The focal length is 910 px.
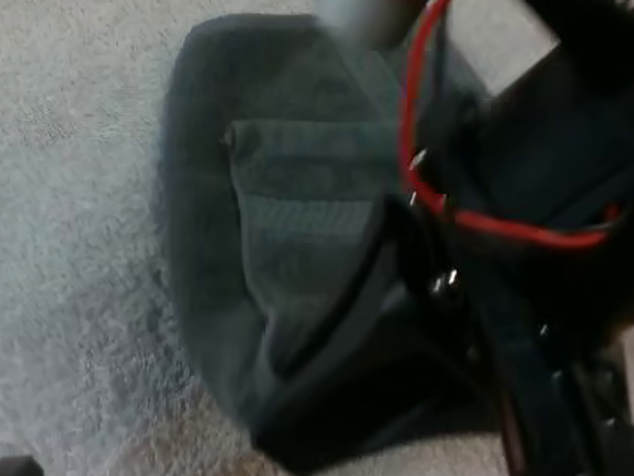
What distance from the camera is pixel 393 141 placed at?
0.449m

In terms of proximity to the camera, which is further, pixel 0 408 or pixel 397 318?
pixel 0 408

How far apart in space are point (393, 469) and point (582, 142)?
0.720 feet

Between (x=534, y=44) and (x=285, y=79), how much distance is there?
152 mm

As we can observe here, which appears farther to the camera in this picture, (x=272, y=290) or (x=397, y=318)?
(x=272, y=290)

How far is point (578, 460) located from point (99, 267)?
0.251 metres

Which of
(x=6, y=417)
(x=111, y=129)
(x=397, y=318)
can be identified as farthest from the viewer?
(x=111, y=129)

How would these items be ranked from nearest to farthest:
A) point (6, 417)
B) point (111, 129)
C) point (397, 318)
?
point (397, 318) < point (6, 417) < point (111, 129)

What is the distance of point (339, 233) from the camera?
0.419 meters

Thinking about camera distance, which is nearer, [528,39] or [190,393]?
[190,393]

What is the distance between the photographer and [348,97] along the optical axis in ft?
1.502

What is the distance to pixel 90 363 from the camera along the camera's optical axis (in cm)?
37.2

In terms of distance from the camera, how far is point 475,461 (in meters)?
0.391

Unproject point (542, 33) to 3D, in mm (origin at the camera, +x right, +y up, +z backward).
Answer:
(127, 116, -521)

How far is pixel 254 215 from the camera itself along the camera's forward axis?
0.415 metres

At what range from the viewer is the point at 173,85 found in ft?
1.467

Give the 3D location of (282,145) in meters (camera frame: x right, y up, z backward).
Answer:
(-0.016, 0.044, -0.435)

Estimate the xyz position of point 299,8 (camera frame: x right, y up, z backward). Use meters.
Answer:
(-0.010, 0.124, -0.491)

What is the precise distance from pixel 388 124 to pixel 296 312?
0.117 m

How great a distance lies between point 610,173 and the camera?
0.628 ft

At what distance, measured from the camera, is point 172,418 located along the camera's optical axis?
1.209 feet

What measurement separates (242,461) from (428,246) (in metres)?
0.169

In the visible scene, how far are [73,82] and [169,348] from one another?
5.69 inches
